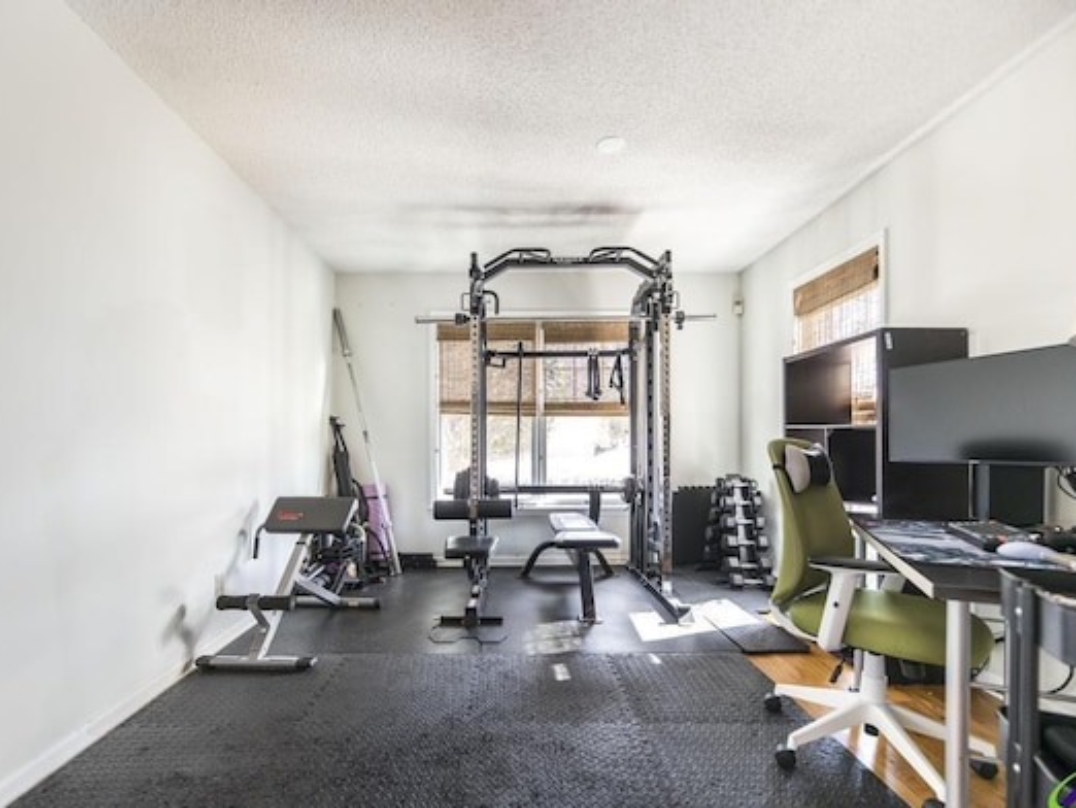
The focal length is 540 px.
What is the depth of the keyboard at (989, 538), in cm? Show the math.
Edge pixels: (947, 532), (1027, 532)
Real size ≈ 26.5 cm
Apparent size = 1027 − 947 = 80 px
Distance from the camera = focal length × real size / apparent size = 540 × 26.5 / 80 = 178.9 cm
